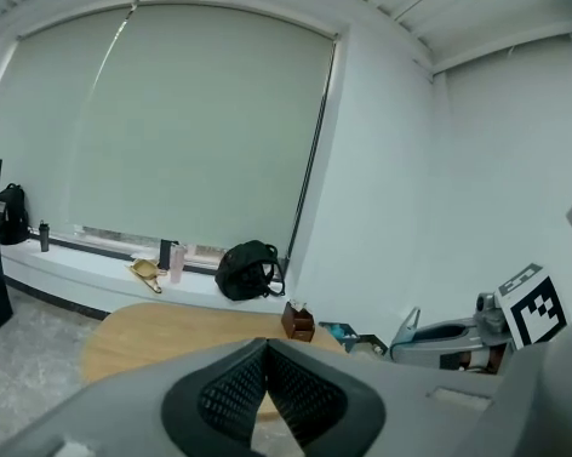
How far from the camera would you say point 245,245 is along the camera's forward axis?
113.8 centimetres

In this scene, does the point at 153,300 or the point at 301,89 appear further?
the point at 301,89

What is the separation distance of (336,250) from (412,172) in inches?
36.34

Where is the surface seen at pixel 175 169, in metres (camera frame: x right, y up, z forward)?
(-0.701, 0.403, 1.046)

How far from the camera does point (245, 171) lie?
1.192 m

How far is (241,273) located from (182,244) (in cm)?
43.5

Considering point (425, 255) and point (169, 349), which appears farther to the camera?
point (425, 255)

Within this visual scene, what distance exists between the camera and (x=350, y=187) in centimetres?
119.5

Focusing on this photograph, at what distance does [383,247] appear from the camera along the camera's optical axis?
52.99 inches

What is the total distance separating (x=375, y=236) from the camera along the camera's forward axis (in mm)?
1304

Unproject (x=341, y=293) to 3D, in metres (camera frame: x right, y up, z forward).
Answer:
(0.415, -0.474, 1.286)

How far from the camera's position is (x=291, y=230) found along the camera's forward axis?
4.443 feet

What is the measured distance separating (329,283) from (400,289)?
0.787m

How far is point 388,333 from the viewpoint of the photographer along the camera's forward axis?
140.3 cm

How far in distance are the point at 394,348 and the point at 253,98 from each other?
1447mm

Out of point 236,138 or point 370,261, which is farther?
point 370,261

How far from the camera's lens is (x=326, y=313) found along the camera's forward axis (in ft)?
4.185

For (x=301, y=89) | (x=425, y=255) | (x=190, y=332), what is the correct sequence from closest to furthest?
1. (x=190, y=332)
2. (x=301, y=89)
3. (x=425, y=255)

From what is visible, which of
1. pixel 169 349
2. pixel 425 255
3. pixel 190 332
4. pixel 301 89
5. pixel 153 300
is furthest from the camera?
pixel 425 255

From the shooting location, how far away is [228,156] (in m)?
1.144

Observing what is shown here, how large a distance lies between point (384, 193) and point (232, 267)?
1.168m

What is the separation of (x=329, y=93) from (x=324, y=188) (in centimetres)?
80.2

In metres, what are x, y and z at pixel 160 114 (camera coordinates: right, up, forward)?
(-0.790, 0.781, 0.960)
